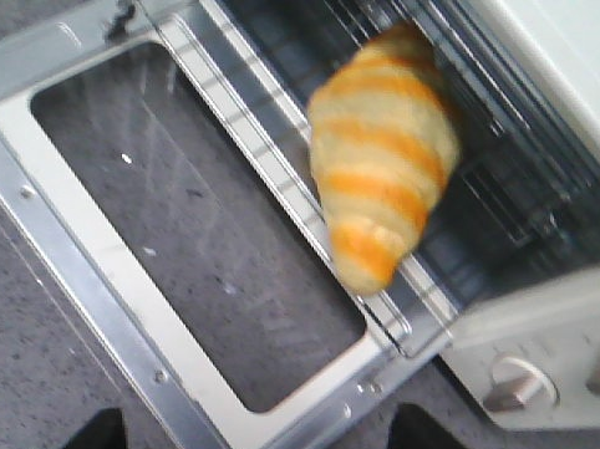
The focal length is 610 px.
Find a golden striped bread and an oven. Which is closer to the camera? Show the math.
Golden striped bread: at (384, 137), depth ≈ 28.6 cm
Oven: at (137, 131), depth ≈ 38.0 cm
Depths: 28.6 < 38.0
Closer to the camera: golden striped bread
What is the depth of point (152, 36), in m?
0.36
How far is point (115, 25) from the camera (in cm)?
35.4
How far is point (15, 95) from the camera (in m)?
0.33
